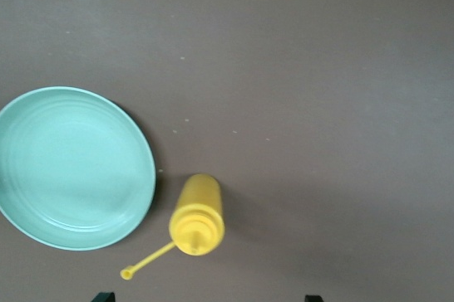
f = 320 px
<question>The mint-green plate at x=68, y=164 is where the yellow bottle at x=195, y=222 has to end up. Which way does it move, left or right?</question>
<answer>left</answer>
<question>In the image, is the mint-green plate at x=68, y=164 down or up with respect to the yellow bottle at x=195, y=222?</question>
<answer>up</answer>
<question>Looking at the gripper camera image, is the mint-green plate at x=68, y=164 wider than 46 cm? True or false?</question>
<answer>false</answer>
